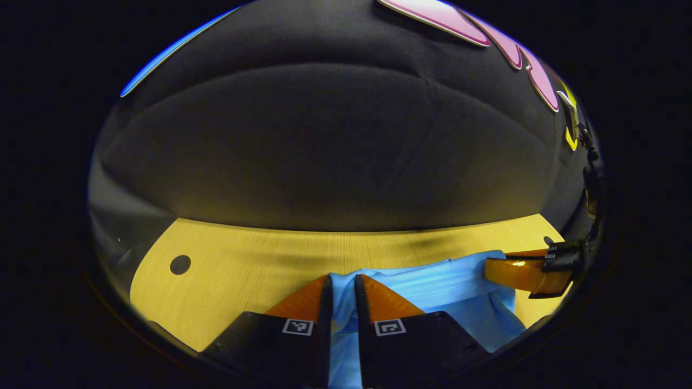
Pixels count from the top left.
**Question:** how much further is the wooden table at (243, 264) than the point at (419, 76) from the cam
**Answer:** 0.121 metres, approximately.

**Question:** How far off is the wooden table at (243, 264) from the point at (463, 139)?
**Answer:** 0.335 metres

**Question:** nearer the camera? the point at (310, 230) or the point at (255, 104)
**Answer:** The closer one is the point at (255, 104).

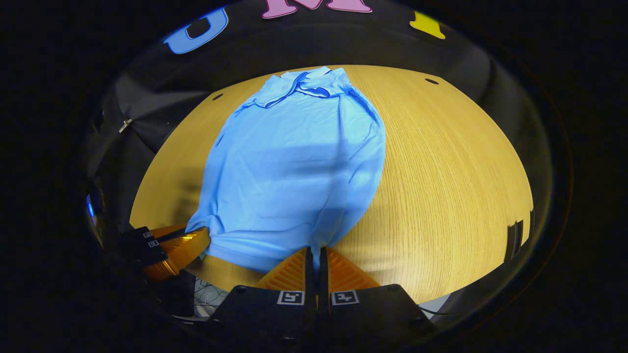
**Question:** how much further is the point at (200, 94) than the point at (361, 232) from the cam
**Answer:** 0.400 metres, approximately.

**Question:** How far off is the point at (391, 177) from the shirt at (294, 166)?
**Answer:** 0.124 metres

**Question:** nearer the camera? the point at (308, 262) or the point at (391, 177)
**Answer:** The closer one is the point at (308, 262).

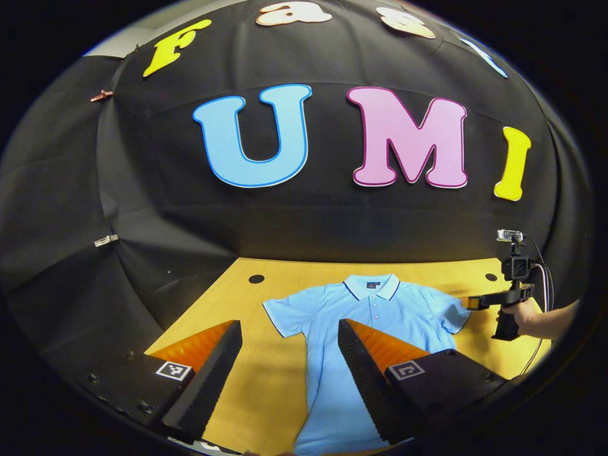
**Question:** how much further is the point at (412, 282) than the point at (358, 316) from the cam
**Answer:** 0.109 metres, approximately.

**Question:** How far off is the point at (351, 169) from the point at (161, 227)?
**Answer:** 0.680 metres

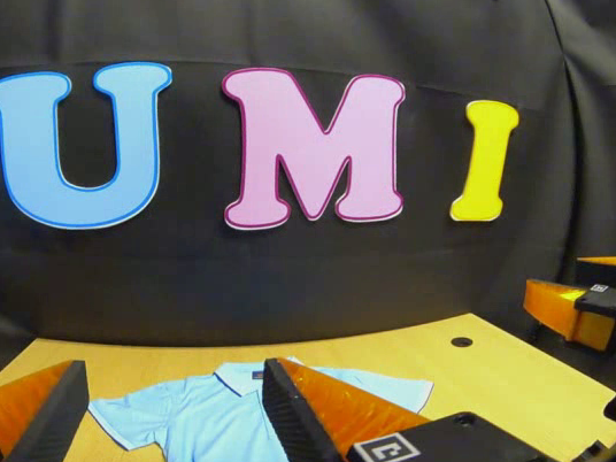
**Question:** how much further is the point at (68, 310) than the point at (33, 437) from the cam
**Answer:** 0.526 metres, approximately.

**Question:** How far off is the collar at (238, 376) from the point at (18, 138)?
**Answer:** 0.628 metres

